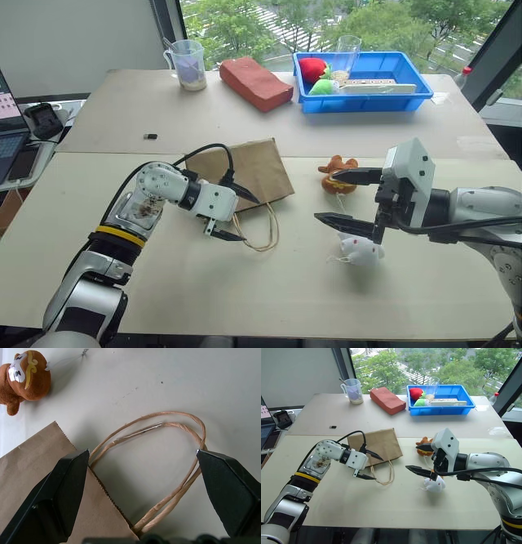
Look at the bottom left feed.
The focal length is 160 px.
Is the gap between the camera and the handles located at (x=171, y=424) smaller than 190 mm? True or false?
True

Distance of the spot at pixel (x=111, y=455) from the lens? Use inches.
Roughly 6.1 in

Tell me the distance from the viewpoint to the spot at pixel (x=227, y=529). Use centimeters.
Roughly 7.3 cm

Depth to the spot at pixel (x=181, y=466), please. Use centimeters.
Roughly 12.7 cm

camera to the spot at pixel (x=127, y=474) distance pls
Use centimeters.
Roughly 14.3 cm

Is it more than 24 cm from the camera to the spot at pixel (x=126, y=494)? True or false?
False

